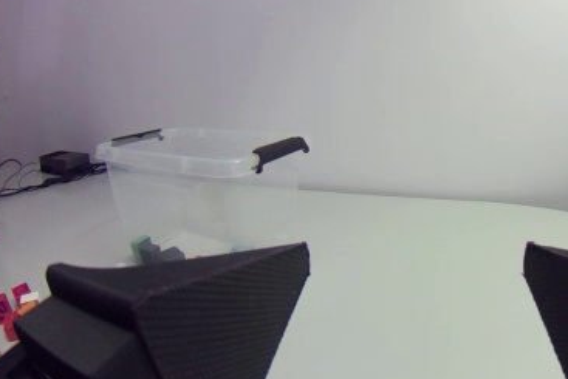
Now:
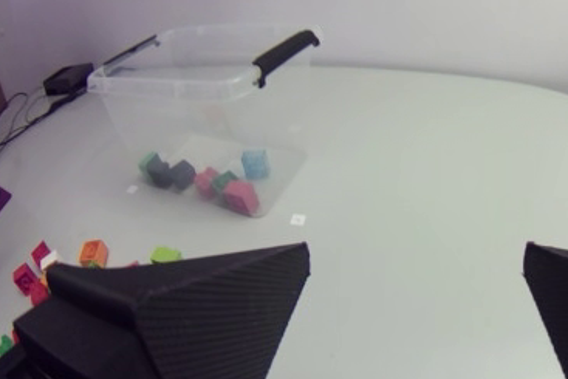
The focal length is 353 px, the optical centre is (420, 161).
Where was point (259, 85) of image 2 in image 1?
[257, 171]
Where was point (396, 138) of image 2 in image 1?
[377, 247]
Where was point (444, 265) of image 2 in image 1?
[426, 345]
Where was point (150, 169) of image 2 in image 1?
[142, 248]
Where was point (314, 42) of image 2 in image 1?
[304, 148]
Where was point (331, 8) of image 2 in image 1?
[317, 133]
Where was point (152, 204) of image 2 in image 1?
hidden
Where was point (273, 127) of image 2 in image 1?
[264, 218]
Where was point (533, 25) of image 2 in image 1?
[501, 144]
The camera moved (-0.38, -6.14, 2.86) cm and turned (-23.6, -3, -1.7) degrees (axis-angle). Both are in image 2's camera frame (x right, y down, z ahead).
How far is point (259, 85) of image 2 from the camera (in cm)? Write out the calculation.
Match in image 1: (257, 171)
Lens distortion: too large to triangulate
Depth by eye: about 27.8 cm
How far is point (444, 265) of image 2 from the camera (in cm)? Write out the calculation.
Match in image 1: (426, 345)
Lens distortion: too large to triangulate
Depth by eye: about 34.1 cm
